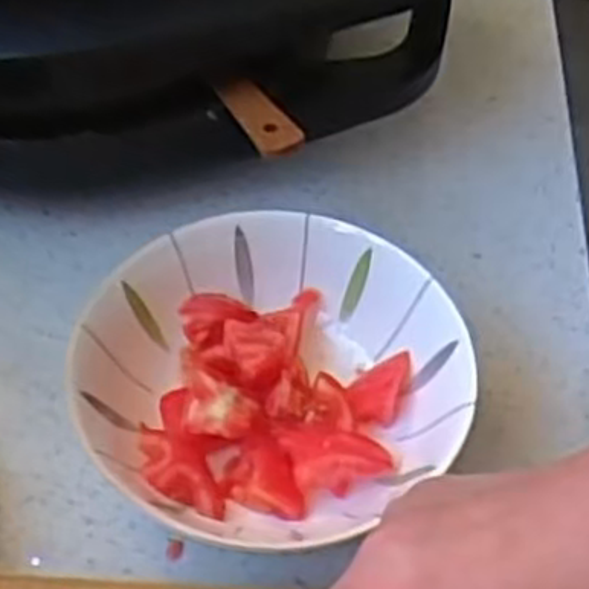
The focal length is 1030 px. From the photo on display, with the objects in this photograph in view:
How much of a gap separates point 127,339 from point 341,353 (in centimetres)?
11.0

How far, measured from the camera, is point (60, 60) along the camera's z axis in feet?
1.65

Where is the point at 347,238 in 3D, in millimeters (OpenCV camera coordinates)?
(25, -28, 521)

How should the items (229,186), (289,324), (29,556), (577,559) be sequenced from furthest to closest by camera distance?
(229,186) → (289,324) → (29,556) → (577,559)

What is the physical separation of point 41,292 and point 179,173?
0.340ft

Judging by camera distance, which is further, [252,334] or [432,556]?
[252,334]

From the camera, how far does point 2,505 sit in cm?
48.2

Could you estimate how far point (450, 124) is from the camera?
2.153 feet

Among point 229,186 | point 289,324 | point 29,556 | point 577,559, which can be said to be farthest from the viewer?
point 229,186

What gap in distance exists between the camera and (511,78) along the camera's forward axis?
684mm

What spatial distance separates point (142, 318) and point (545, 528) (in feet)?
0.80

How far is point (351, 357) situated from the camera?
52.5cm

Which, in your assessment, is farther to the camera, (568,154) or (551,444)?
(568,154)

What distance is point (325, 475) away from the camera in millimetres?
464

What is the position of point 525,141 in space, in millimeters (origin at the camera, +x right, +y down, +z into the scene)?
(138, -93, 642)

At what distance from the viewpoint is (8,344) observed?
1.772 ft

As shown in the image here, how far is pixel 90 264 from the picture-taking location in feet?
1.87

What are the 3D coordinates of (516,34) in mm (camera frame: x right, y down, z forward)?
(146, -173, 706)

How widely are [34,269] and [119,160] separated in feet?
0.26

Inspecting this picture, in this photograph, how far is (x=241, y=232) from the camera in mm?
517

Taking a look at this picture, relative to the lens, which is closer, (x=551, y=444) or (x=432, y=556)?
(x=432, y=556)

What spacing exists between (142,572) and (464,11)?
44.3 cm
